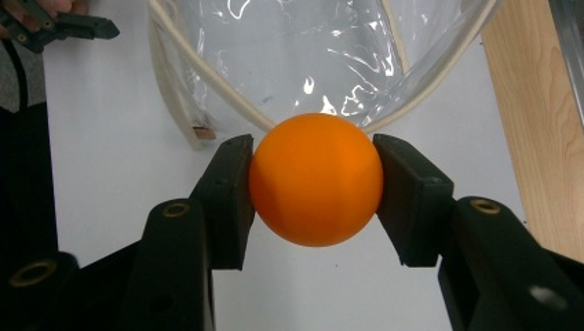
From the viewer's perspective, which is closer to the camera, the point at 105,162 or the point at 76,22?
the point at 76,22

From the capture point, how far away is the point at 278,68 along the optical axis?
0.33 m

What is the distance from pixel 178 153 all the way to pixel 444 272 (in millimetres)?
300

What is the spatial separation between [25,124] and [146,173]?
322 mm

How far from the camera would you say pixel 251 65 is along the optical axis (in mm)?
332

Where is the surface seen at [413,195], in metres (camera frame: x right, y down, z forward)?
(0.032, 0.007, 0.078)

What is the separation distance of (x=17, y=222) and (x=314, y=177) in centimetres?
53.6

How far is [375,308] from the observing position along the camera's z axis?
1.002ft

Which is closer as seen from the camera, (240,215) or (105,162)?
(240,215)

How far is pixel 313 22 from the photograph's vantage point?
334mm

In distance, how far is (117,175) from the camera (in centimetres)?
32.4

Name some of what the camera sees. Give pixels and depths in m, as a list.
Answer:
- small smooth orange ball (316,179): 0.087 m

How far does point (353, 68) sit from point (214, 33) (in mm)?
161

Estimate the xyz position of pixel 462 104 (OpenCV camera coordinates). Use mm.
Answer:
(185, -67, 322)

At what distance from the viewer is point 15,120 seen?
48.6cm

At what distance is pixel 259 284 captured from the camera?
12.23 inches

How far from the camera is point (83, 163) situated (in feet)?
1.07
